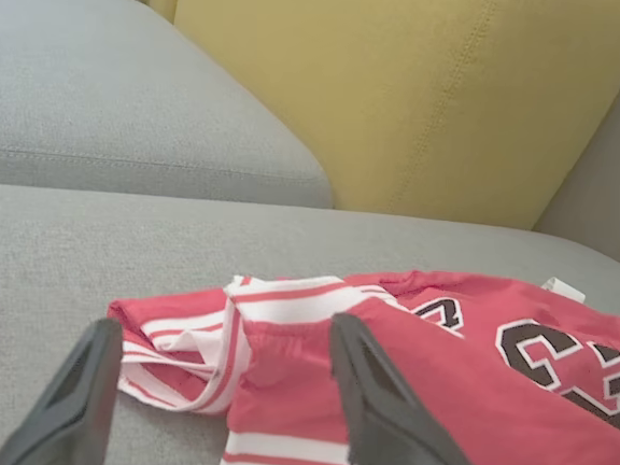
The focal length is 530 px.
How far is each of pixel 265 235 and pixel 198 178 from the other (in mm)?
231

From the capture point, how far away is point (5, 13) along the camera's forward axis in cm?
85.6

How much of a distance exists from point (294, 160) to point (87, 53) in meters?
0.351

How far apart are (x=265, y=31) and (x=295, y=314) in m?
0.929

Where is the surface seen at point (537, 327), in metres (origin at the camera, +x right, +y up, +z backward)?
(0.127, -0.055, -0.315)

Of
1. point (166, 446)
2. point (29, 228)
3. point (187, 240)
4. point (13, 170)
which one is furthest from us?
point (13, 170)

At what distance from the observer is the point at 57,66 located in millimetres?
667

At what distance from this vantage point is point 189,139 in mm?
637

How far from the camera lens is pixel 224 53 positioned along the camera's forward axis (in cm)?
118.6

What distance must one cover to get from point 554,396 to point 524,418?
0.021 meters

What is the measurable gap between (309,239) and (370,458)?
13.78 inches

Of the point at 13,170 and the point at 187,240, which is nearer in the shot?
the point at 187,240

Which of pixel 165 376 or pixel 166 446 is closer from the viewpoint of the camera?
pixel 166 446

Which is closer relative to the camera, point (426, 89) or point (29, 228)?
point (29, 228)

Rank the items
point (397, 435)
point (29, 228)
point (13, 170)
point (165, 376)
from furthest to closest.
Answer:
1. point (13, 170)
2. point (29, 228)
3. point (165, 376)
4. point (397, 435)

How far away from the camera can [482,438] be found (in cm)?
23.0

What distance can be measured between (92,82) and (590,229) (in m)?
0.730

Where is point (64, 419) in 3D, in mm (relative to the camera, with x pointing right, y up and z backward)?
(-36, -27, -70)

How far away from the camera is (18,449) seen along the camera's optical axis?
65mm

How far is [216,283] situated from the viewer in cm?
32.0

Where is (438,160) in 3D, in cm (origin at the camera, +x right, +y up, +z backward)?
(15.9, 8.9, -71.2)

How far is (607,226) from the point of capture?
82.1 centimetres

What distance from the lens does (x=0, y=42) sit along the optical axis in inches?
27.41
